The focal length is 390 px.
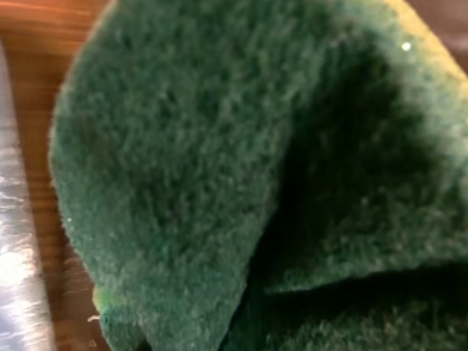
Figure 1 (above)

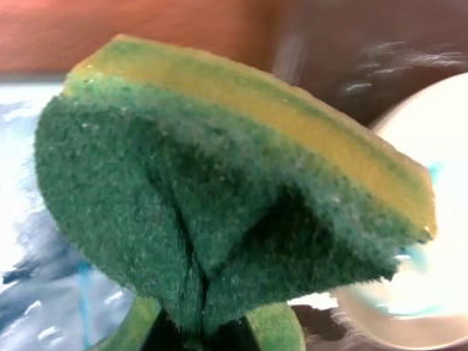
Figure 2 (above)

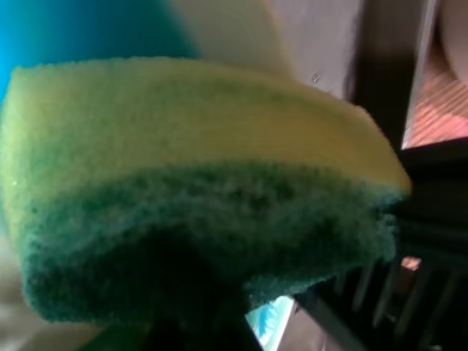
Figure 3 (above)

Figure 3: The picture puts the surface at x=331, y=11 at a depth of 11cm.
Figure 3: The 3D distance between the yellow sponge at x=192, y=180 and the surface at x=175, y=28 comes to 4cm.
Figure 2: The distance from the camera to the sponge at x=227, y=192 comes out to 7cm.
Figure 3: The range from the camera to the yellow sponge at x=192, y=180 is 6cm.
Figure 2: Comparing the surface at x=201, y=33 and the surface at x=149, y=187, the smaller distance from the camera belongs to the surface at x=149, y=187.
